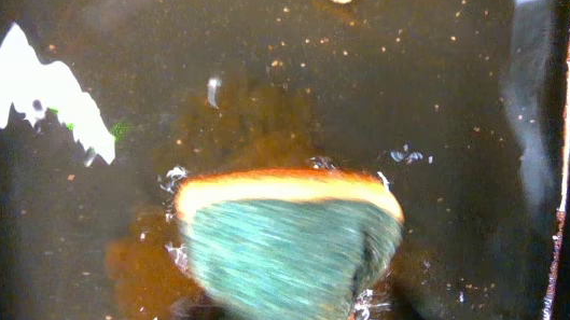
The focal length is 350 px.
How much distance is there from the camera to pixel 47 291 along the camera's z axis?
0.100 metres

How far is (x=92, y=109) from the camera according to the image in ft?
0.323

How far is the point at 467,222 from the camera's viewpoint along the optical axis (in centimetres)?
11.3

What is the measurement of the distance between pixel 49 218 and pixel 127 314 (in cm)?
3.5

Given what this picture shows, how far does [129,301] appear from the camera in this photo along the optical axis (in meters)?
0.103

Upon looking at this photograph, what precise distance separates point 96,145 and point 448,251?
0.113 metres

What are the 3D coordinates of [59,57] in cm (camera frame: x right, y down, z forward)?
(-5.9, -2.7, 9.6)

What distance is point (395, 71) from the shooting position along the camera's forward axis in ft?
0.351

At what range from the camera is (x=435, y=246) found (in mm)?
112

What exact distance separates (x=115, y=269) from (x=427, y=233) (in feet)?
0.314

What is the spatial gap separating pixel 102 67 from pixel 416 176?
97 millimetres

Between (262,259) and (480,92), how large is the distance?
87 mm

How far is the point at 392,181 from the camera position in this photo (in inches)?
4.30

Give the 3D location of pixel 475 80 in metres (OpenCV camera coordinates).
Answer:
(0.062, -0.026, 0.110)

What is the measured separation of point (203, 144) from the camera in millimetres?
102

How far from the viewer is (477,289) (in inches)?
4.48

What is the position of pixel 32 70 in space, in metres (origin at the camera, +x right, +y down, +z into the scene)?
(-0.066, -0.023, 0.096)

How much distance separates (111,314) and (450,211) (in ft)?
0.358
